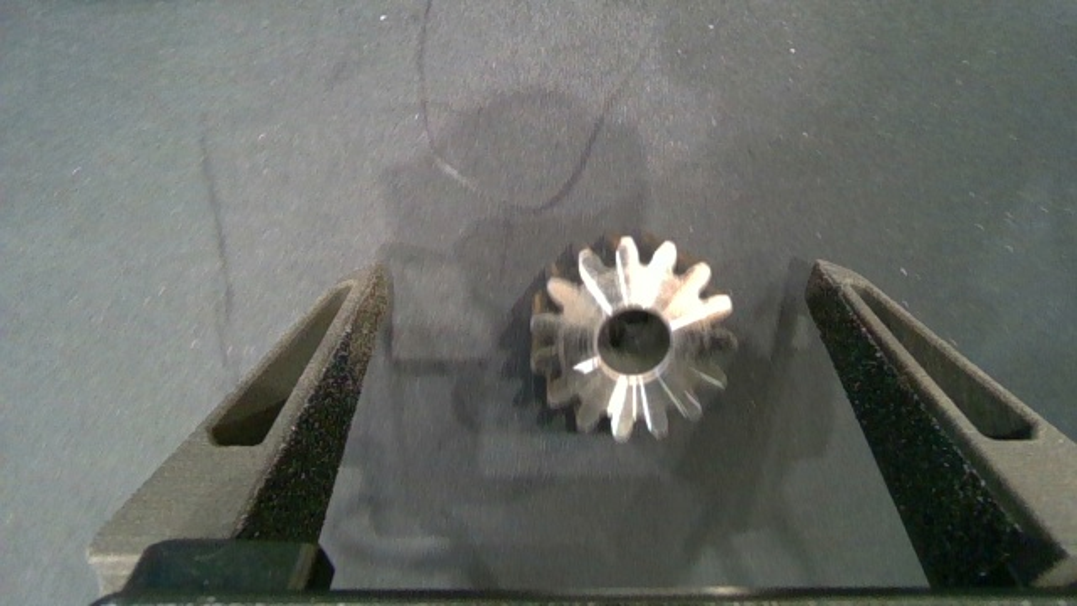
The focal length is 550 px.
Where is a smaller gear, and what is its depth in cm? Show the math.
Position in the image: (631, 337)
Edges: (534, 339), (731, 339)
Apparent size = 731 - 534 = 197 px
Real size: about 4.0 cm
Distance = focal length * real size / apparent size = 550 * 4.0 / 197 = 11.2 cm
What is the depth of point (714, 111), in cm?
12.5
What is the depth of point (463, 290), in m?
0.133
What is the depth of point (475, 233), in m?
0.130
